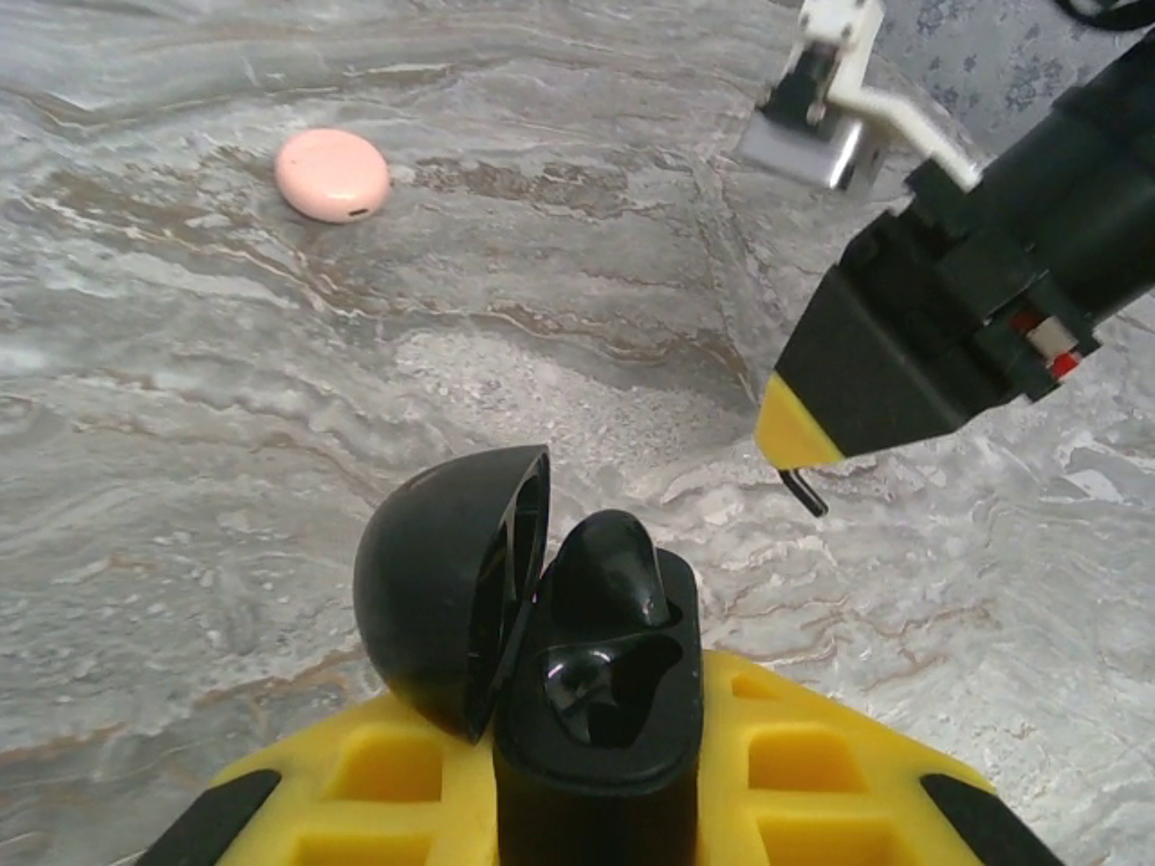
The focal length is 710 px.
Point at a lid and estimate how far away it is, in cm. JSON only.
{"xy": [446, 572], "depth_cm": 6.5}
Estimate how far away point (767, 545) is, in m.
0.295
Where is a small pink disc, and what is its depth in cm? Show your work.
Pixel: (331, 172)
Endpoints: (277, 175), (388, 175)
Size in the image = 388 - 277 = 111 px
Real size ≈ 4.8 cm
Depth = focal length × real size / size in the image = 710 × 4.8 / 111 = 30.7 cm
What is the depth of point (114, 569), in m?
0.217
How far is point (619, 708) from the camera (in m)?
0.073
